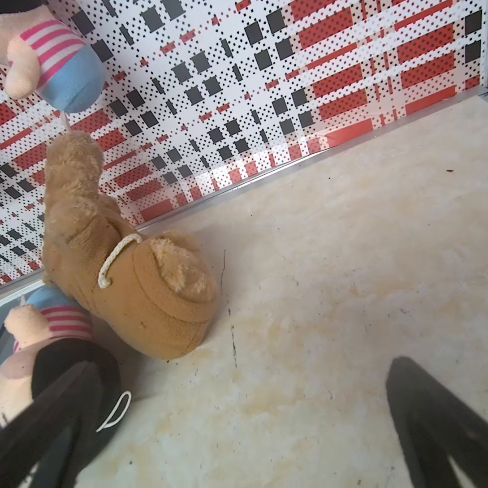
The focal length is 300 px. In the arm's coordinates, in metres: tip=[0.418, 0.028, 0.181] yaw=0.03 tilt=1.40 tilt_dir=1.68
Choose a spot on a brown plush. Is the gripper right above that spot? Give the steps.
Brown plush: at (157, 304)
Going straight down, the gripper lands: below the picture
Gap right in the picture ~ -0.115 m
Gap up in the picture ~ 0.120 m
Picture right, in the arm's axes = (cos(yaw), sin(yaw)) = (cos(0.03), sin(0.03)) = (1.000, 0.030)
Picture up, in the arm's axes = (-sin(yaw), cos(yaw)) = (-0.030, 1.000)
Move = gap right * picture right + gap up * picture up = -0.115 * (1.000, 0.030) + 0.120 * (-0.030, 1.000) = (-0.119, 0.117) m
New position = tip + move = (0.418, 0.028) + (-0.119, 0.117) = (0.299, 0.145) m
Length of the move = sqrt((-0.119)**2 + 0.117**2) = 0.167 m
Lined up (within 0.02 m)? 0.167 >= 0.02, so no
